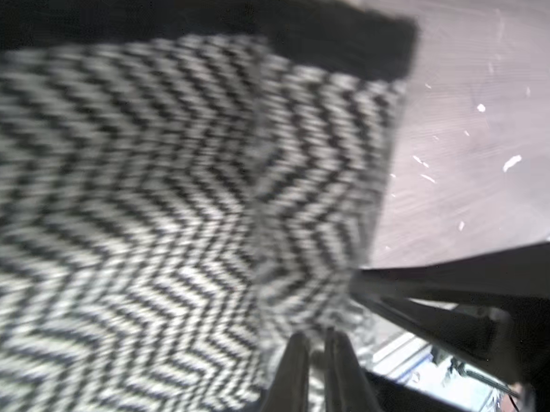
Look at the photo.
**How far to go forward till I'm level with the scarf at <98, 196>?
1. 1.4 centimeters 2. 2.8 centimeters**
2. 2.8 centimeters

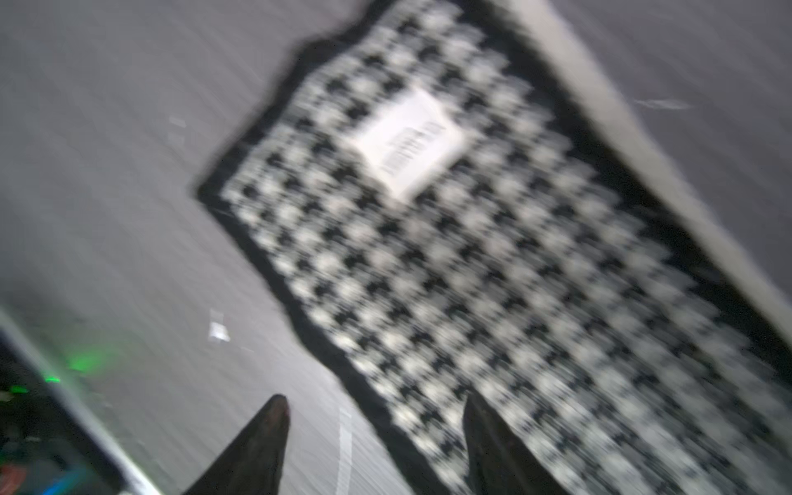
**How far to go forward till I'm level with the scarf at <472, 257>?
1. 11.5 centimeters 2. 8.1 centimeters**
2. 8.1 centimeters

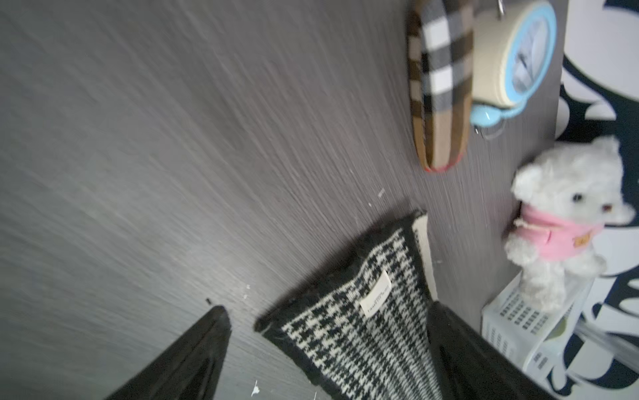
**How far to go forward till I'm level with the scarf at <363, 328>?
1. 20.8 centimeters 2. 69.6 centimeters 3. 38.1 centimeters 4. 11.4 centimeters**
4. 11.4 centimeters

